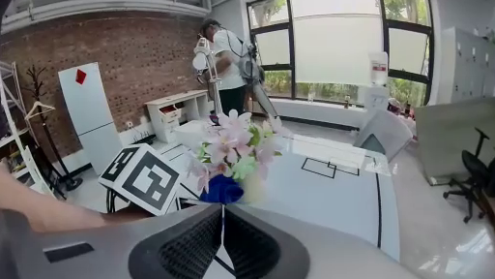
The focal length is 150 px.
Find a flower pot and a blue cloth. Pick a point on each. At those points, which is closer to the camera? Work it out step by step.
Flower pot: at (252, 186), depth ≈ 30.4 cm
Blue cloth: at (224, 190), depth ≈ 26.0 cm
Comparison: 26.0 < 30.4
Closer: blue cloth
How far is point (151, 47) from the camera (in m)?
2.444
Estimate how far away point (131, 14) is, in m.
1.942
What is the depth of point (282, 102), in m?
2.822
